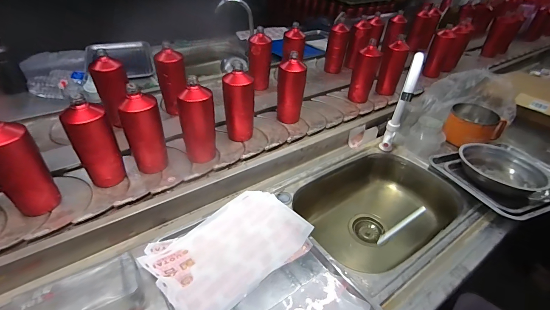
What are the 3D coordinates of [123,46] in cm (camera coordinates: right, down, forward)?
(-73.2, -52.5, 144.1)

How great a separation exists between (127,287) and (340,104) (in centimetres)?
85.2

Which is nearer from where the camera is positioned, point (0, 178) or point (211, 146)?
point (0, 178)

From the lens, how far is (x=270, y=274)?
554mm

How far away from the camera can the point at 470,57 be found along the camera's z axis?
5.222ft

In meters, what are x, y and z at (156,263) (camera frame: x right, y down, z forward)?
(-0.218, 0.200, 0.544)

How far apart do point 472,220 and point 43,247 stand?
2.970 ft

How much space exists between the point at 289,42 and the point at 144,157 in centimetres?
68.3

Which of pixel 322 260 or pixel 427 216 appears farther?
pixel 427 216

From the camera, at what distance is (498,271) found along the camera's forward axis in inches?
59.60

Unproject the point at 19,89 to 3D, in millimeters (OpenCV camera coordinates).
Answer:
(-1028, -263, 1203)

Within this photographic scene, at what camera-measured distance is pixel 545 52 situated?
167.0 centimetres

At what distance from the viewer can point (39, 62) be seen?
5.231 feet

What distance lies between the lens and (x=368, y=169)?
3.038 ft

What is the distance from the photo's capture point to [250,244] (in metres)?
0.605

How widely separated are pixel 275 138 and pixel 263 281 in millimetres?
426

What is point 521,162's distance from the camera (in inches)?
29.11

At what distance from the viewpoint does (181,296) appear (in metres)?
0.501

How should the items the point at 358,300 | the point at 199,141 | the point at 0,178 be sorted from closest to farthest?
1. the point at 358,300
2. the point at 0,178
3. the point at 199,141

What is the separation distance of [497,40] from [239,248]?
175.3 centimetres

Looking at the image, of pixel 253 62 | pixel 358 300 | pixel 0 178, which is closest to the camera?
pixel 358 300

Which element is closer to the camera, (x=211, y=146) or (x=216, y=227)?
(x=216, y=227)

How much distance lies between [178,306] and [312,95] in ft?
2.671
